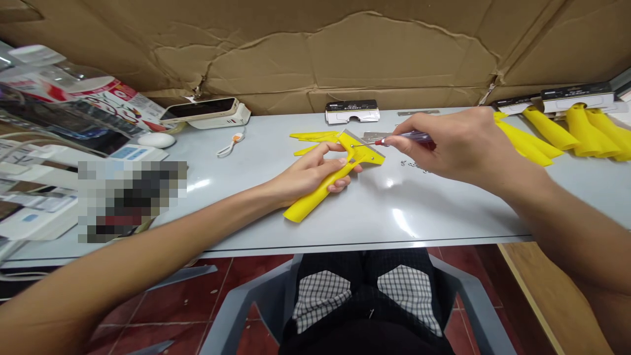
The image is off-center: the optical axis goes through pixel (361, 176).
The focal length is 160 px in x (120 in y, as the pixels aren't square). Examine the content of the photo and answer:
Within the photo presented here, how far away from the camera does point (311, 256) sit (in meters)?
0.459

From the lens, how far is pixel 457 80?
0.342m

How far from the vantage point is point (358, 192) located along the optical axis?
10.10 inches

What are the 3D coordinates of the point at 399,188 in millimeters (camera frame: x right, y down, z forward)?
(62, 26, 259)

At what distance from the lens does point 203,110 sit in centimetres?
38.7

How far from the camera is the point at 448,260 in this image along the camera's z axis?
920mm

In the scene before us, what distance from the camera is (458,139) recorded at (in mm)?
123

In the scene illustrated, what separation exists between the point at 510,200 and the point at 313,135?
334mm

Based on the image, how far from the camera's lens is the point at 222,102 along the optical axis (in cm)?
38.9

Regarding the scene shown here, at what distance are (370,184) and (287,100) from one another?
1.078 ft

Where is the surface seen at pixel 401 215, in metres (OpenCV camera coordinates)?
(0.060, 0.079, 0.236)

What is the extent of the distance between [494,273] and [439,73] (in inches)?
47.36

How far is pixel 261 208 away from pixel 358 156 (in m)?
0.166

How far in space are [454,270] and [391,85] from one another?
2.077 feet

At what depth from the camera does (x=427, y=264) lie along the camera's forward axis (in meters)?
0.435

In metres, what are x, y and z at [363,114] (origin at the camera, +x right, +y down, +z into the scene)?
(0.005, -0.181, 0.350)

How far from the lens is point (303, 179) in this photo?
19.6 centimetres

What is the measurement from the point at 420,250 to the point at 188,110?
2.495 ft
